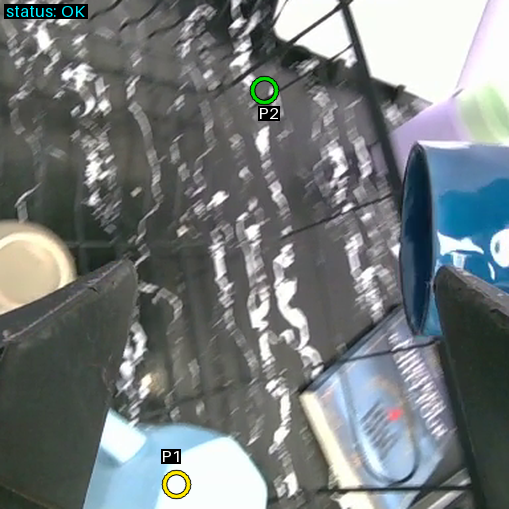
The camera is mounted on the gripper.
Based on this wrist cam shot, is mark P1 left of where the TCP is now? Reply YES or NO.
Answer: YES.
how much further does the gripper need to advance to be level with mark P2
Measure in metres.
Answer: Roughly 0.388m.
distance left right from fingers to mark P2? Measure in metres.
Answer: That's 0.033m to the left.
